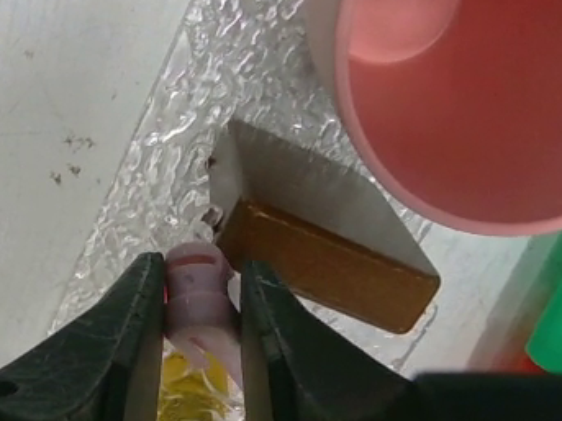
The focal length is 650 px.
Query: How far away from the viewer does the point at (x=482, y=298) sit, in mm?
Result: Its depth is about 275 millimetres.
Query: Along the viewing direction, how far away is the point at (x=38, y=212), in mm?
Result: Somewhere near 237 millimetres.
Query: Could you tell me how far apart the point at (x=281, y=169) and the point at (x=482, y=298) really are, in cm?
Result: The distance is about 12.4 centimetres.
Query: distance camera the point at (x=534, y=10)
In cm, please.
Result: 18.3 centimetres or so.
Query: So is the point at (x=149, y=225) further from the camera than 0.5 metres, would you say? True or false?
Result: false
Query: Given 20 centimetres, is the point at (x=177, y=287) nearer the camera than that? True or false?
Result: true
